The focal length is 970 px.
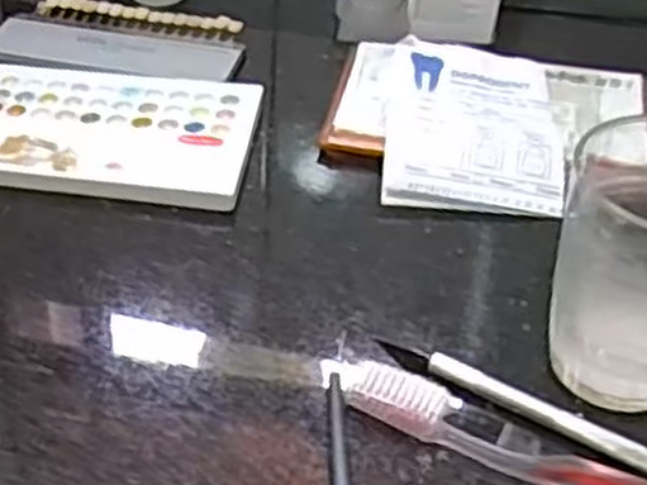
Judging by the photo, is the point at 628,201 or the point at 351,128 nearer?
the point at 628,201

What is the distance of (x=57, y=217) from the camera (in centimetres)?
43.5

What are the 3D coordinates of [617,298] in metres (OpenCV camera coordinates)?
(0.097, 0.019, 0.351)

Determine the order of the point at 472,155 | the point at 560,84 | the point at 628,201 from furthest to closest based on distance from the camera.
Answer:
1. the point at 560,84
2. the point at 472,155
3. the point at 628,201

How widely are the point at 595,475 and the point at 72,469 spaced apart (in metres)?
0.18

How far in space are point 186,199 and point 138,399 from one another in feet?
0.38

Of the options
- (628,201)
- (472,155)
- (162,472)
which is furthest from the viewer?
(472,155)

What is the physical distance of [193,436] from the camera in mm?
360

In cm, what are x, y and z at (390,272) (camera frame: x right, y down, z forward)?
(2.7, 1.3, 43.1)

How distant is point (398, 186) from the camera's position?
0.46 meters

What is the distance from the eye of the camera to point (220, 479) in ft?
1.14

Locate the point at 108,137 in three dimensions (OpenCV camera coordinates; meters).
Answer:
(-0.108, -0.053, 0.476)

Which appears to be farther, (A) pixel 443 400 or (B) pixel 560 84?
(B) pixel 560 84

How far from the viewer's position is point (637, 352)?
357mm

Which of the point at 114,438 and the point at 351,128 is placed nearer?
the point at 114,438

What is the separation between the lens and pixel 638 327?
35.3 cm

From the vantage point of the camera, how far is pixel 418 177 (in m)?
0.46

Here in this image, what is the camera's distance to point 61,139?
18.53 inches

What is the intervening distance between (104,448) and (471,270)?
0.582 feet

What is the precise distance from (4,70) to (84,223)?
139 millimetres

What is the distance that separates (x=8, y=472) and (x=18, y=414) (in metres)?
0.03

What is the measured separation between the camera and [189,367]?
381mm

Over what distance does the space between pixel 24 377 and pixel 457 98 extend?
0.26 metres
